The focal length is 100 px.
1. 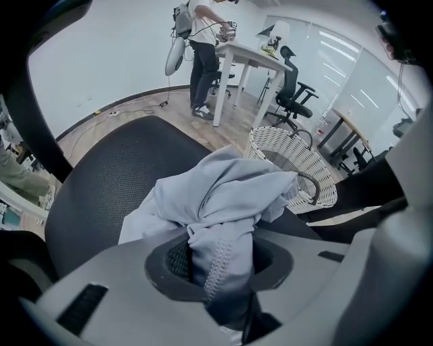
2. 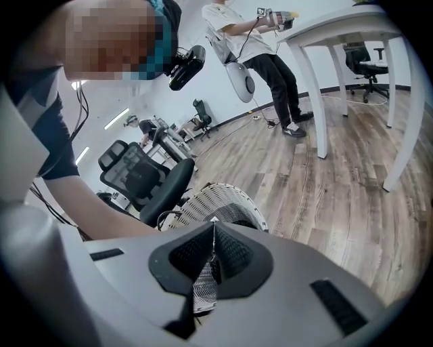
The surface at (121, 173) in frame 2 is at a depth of 78 centimetres.
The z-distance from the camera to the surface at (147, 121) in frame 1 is 18 centimetres.
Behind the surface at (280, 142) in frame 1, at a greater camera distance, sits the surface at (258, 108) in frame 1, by 128 centimetres.
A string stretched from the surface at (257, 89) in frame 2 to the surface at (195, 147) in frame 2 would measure 229 centimetres.
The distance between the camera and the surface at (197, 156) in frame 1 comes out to 18 centimetres.
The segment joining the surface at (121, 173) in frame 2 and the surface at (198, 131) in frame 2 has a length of 361 centimetres.
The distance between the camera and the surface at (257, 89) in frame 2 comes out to 172 centimetres.
